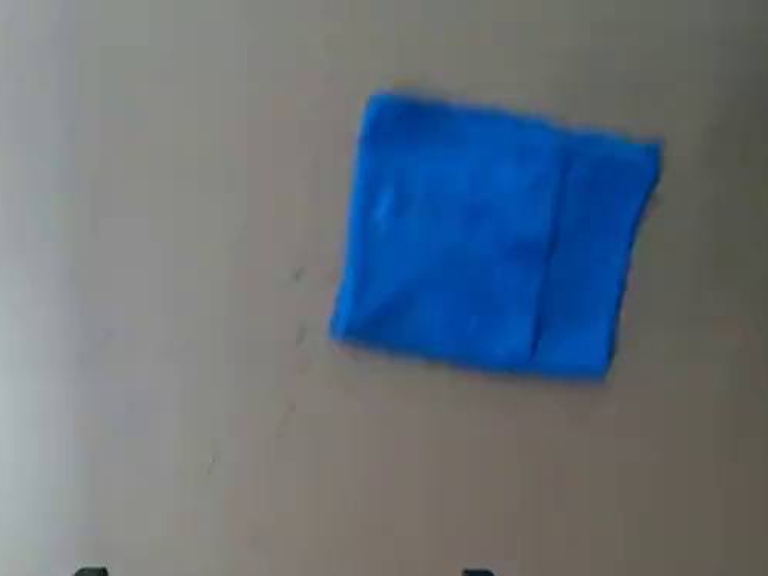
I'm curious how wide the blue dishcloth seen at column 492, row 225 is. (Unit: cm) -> About 17.0 centimetres
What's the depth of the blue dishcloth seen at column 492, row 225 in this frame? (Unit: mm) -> About 343 millimetres
